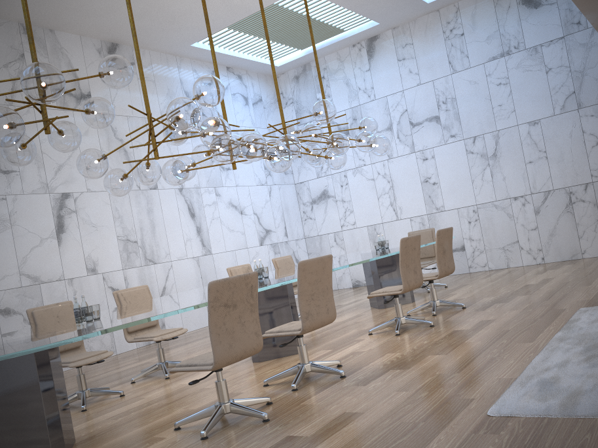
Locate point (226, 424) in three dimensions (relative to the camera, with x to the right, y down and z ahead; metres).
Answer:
(-0.49, 1.38, 3.97)

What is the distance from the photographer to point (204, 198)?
1081cm

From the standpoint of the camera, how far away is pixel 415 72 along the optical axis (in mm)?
11325

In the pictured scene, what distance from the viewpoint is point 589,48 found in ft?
31.3

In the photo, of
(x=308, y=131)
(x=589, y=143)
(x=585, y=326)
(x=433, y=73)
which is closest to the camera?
(x=585, y=326)

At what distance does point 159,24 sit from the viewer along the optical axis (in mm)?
9357

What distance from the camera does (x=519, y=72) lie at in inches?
402

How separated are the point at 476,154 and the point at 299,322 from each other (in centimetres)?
694

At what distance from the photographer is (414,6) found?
10.6 metres

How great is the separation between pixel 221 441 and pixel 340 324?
162 inches

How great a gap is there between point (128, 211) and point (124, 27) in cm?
290

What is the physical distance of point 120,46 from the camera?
983 cm

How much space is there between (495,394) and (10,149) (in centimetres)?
420

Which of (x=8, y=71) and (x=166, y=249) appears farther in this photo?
(x=166, y=249)

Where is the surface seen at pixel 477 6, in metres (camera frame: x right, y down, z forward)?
(3.24, -3.95, 10.54)

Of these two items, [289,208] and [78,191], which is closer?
[78,191]

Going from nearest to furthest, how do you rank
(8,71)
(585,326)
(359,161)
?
(585,326), (8,71), (359,161)

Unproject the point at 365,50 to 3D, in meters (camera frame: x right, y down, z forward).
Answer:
(1.37, -3.56, 11.91)

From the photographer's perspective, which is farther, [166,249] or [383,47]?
[383,47]

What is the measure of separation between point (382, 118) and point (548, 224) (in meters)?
3.82

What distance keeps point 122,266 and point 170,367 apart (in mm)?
2905

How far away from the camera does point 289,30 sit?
429 inches

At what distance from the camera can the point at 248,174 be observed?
1194 centimetres
